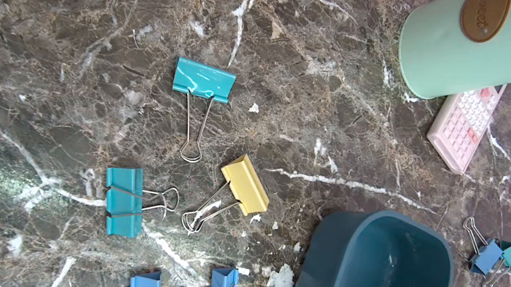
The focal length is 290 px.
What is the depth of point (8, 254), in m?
0.21
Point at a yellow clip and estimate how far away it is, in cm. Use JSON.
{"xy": [237, 172], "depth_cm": 26.1}
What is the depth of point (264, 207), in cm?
26.6
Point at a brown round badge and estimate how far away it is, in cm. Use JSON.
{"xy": [485, 7], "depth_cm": 26.3}
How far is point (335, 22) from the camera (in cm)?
30.7
